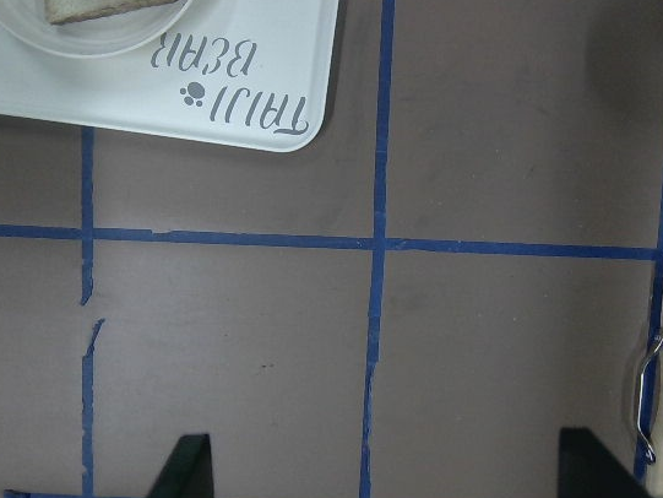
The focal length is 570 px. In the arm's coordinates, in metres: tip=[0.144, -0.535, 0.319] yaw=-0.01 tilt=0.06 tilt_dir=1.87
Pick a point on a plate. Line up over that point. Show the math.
Plate: at (117, 36)
Going straight down, the gripper lands at: (362, 291)
Gap right in the image ≈ -0.198 m
Gap up in the image ≈ 0.215 m
Image right, in the arm's axes = (cos(yaw), sin(yaw)) = (cos(-0.01), sin(-0.01)) = (1.000, -0.010)
Image up, in the arm's axes = (-sin(yaw), cos(yaw)) = (0.010, 1.000)
Move = gap right × image right + gap up × image up = -0.198 × (1.000, -0.010) + 0.215 × (0.010, 1.000) = (-0.196, 0.217) m
Target = tip + move = (0.144, -0.535) + (-0.196, 0.217) = (-0.052, -0.318) m
Length of the move = √((-0.196)² + 0.217²) = 0.292 m
Lined up before the move (within 0.02 m)? 0.292 ≥ 0.02, so no
